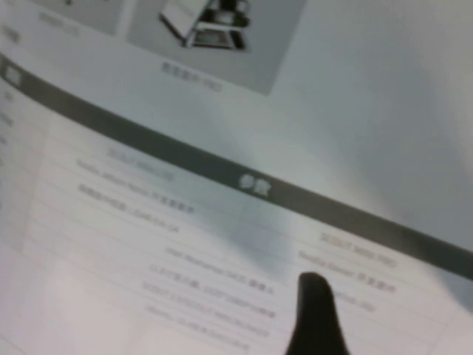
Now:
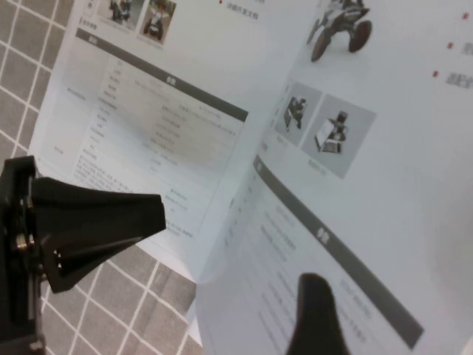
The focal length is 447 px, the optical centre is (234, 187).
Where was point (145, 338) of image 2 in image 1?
out of view
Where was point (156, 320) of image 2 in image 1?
out of view
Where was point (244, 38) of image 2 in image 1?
out of view
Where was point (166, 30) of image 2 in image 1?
out of view
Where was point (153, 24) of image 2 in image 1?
out of view
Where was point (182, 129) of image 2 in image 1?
out of view
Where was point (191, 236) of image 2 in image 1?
out of view
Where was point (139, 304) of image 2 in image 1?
out of view
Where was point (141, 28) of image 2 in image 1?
out of view
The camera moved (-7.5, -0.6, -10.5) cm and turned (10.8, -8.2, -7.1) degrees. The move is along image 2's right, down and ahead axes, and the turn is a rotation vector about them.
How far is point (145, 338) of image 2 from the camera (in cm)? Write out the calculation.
In image 1: out of view, so can't triangulate
Depth by eye ≈ 36.1 cm
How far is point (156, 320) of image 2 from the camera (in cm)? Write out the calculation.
In image 1: out of view, so can't triangulate
Depth by eye ≈ 35.4 cm
